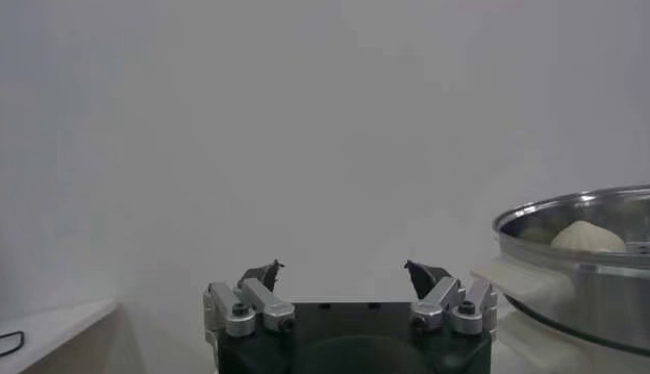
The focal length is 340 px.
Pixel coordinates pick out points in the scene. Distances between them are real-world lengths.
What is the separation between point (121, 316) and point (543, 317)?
67.9cm

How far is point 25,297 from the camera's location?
0.623 meters

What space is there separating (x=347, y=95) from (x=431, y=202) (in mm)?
249

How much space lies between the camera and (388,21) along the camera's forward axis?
1.934 ft

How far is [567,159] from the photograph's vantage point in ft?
2.083

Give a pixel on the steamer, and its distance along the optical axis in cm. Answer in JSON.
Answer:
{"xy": [584, 257], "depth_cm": 25.7}

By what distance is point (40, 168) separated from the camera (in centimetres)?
59.5

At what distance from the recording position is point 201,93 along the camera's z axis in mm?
592

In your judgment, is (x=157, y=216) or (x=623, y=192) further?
(x=157, y=216)

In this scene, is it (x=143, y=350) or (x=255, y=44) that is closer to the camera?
(x=255, y=44)

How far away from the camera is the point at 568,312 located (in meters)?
0.276

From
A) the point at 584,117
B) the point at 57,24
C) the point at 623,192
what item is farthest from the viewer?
the point at 584,117

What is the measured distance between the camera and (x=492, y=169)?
0.631 metres

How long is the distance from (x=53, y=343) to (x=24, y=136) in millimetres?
349

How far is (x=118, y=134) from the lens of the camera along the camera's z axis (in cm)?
59.4

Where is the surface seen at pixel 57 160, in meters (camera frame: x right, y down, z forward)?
(-0.468, -0.046, 0.595)

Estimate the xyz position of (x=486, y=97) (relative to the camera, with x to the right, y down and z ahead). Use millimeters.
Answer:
(291, -161, 614)

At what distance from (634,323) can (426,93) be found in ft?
1.489
